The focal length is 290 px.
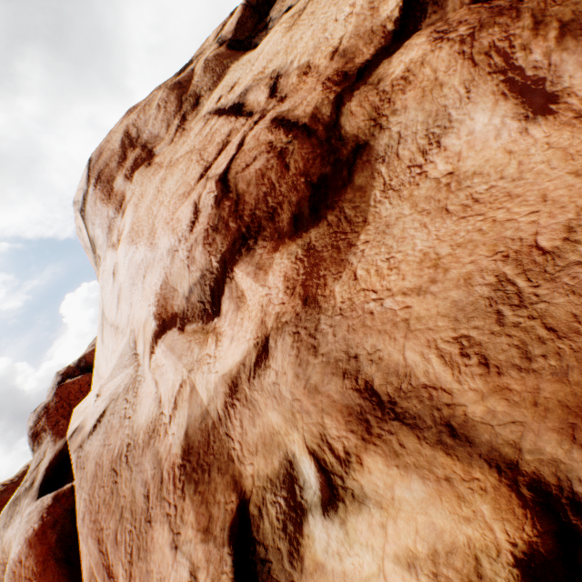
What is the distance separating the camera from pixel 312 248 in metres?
2.89

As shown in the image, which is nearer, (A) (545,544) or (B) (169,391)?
(A) (545,544)

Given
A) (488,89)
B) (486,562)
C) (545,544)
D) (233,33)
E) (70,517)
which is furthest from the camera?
(233,33)

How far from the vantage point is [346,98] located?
3.29m

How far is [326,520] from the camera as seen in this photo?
2062 millimetres

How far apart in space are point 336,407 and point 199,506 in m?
1.83

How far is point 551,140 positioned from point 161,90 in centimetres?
987

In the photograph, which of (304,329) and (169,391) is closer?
(304,329)

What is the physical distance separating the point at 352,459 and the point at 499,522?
78 centimetres

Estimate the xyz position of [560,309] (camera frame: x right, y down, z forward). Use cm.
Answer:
(132, 9, 143)

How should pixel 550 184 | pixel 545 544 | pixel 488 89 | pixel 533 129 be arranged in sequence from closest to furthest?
1. pixel 545 544
2. pixel 550 184
3. pixel 533 129
4. pixel 488 89

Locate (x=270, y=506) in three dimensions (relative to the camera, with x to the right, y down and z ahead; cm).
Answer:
(-17, 179, 241)

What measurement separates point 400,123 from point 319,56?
202cm

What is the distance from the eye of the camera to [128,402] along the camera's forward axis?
403cm

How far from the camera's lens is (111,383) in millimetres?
4801

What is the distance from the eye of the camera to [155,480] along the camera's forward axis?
3.08 metres

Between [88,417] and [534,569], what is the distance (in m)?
5.41

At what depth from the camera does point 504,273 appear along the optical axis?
1687 mm

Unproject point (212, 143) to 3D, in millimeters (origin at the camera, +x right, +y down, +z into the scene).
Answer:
(-1337, -2511, 4945)

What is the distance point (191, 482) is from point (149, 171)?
6710 mm

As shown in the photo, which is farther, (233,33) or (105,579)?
(233,33)

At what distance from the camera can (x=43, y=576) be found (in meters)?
5.63

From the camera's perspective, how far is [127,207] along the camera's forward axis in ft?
22.9
